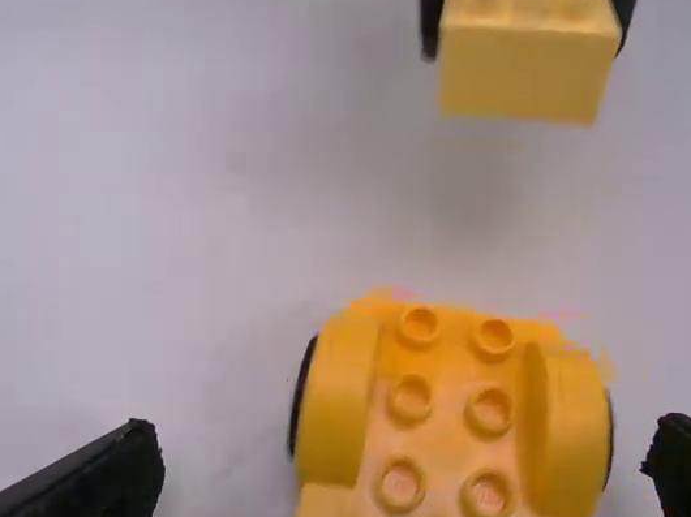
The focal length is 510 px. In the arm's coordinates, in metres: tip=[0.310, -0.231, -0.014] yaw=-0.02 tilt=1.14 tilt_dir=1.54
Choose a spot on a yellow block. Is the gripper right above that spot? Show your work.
Yellow block: pixel (529, 41)
Going straight down, the gripper lands at: (405, 449)
Offset right in the picture ~ 0.021 m
Offset up in the picture ~ 0.055 m
Picture right, in the arm's axes = (cos(yaw), sin(yaw)) = (cos(-0.02), sin(-0.02)) = (1.000, -0.020)
Picture up, in the arm's axes = (-sin(yaw), cos(yaw)) = (0.020, 1.000)
Move = offset right * picture right + offset up * picture up = 0.021 * (1.000, -0.020) + 0.055 * (0.020, 1.000) = (0.022, 0.055) m
Goal = tip + move = (0.310, -0.231) + (0.022, 0.055) = (0.332, -0.176) m
Length of the move = sqrt(0.022**2 + 0.055**2) = 0.059 m
Lined up (within 0.02 m)? 0.059 >= 0.02, so no
